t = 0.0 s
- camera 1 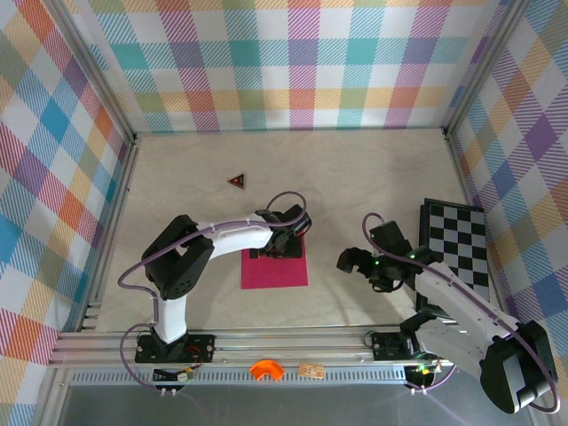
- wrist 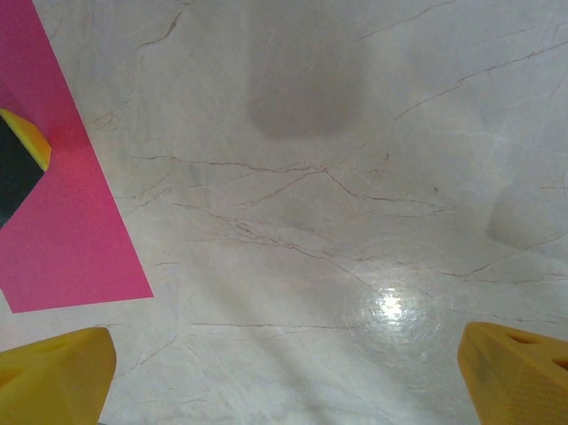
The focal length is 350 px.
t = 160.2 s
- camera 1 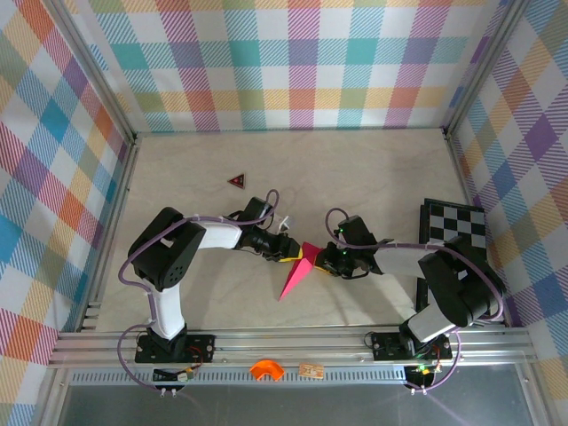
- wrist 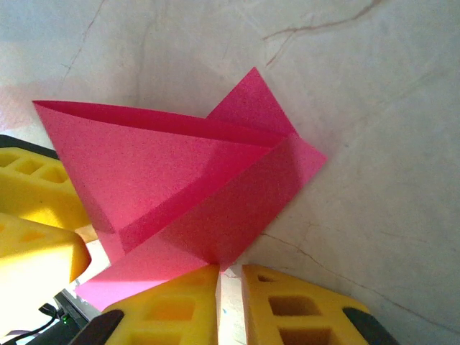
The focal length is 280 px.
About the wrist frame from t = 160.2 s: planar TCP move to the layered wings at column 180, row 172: 1.4 centimeters left, then 3.9 centimeters up
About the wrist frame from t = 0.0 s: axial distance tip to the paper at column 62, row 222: 13.4 centimeters
